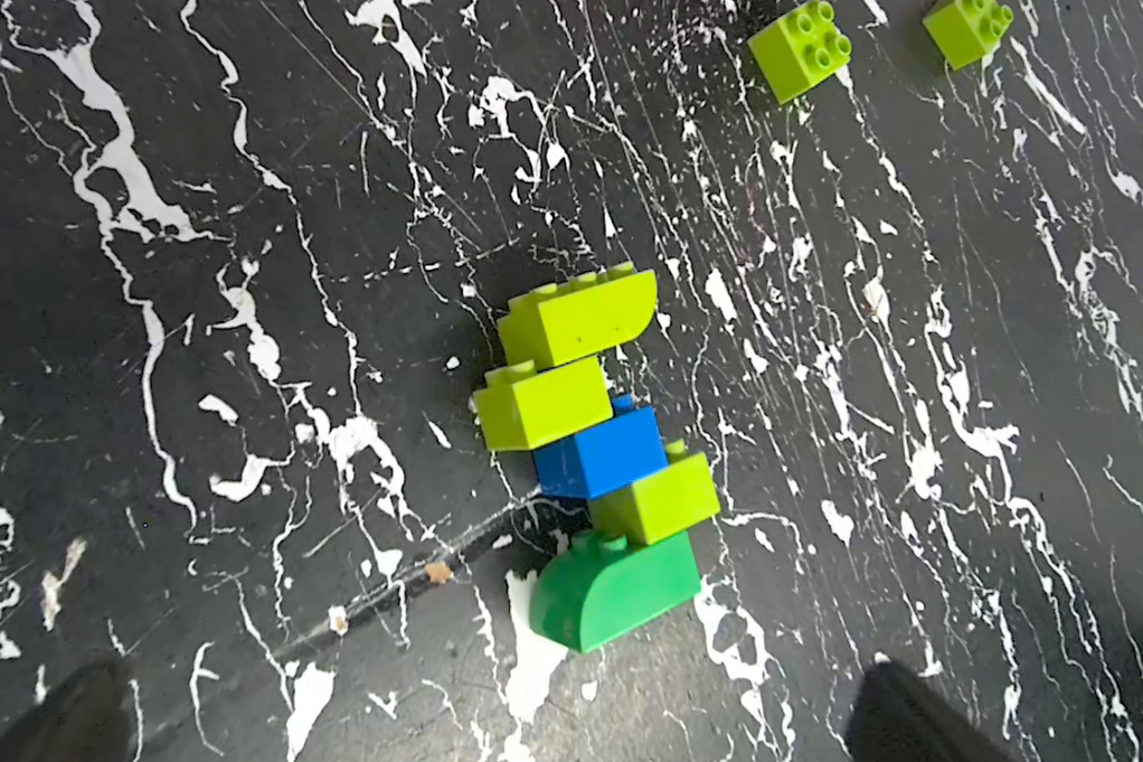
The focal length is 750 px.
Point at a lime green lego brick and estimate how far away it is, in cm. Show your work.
Pixel: (568, 321)
Edges: (501, 340), (657, 294)
Apparent size = √((657 − 501)² + (340 − 294)²) = 163 px
Real size ≈ 5.3 cm
Depth = focal length × real size / apparent size = 750 × 5.3 / 163 = 24.4 cm
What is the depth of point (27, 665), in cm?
18.6
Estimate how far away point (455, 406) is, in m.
0.246
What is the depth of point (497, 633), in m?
0.238
